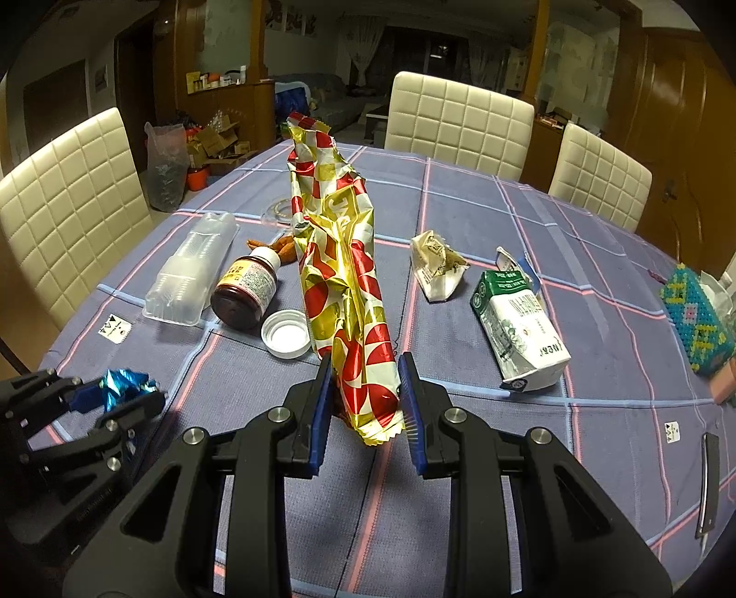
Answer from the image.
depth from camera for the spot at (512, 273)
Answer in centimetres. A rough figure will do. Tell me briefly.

The spot at (512, 273) sits 24 centimetres from the camera.

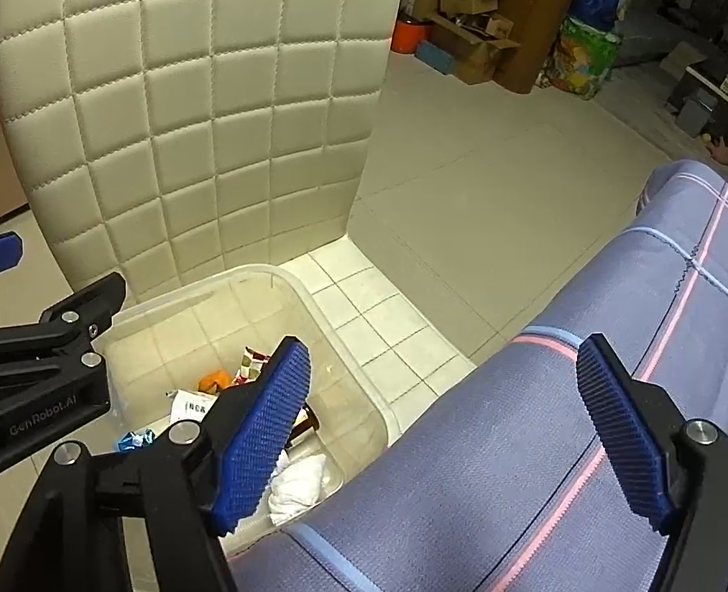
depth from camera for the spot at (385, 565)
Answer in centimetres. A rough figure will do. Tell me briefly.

The spot at (385, 565) sits 15 centimetres from the camera.

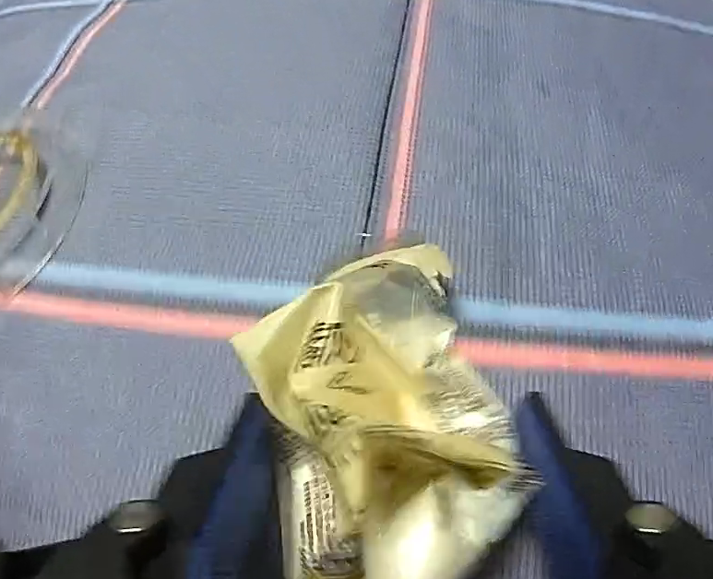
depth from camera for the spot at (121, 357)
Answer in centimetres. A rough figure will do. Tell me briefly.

The spot at (121, 357) sits 14 centimetres from the camera.

